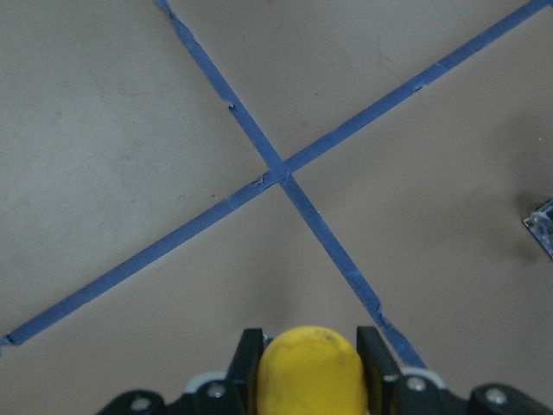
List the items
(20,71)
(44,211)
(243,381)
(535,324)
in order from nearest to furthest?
(243,381), (535,324), (44,211), (20,71)

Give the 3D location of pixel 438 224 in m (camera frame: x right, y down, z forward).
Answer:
(0.102, 0.011, 0.256)

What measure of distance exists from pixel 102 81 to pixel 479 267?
0.926 feet

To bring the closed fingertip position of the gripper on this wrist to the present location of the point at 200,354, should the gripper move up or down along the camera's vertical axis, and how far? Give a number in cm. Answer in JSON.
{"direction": "down", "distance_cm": 3.1}

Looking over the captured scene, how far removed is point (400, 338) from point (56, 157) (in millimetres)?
253

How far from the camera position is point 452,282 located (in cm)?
24.8

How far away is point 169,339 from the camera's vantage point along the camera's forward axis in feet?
0.804

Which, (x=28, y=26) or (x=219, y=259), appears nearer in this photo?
(x=219, y=259)

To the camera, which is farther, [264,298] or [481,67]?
[481,67]

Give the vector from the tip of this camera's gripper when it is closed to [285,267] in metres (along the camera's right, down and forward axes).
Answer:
(-0.007, -0.020, 0.093)

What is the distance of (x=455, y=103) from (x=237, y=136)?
0.494ft

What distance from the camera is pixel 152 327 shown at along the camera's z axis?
24.7 centimetres

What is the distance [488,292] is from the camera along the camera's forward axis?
0.808 feet

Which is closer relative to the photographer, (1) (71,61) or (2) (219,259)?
(2) (219,259)

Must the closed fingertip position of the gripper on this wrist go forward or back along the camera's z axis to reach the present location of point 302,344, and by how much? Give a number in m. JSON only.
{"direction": "back", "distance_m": 0.019}

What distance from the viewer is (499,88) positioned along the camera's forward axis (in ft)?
0.903

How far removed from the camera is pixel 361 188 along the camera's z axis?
26.3 centimetres

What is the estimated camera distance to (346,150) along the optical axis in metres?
0.269

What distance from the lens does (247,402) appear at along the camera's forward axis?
0.125 m

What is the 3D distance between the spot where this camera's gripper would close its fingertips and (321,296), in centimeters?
9.0

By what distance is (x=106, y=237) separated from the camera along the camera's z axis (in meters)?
0.260

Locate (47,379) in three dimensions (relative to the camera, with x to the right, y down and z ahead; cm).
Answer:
(-14.0, 10.4, 24.2)

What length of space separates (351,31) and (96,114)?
0.622 ft

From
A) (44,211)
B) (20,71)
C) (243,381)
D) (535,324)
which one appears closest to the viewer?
(243,381)

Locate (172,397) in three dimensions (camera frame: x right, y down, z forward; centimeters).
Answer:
(-6.3, 11.2, 23.8)

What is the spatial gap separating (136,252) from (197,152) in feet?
0.250

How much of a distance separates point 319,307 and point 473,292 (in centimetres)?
9.5
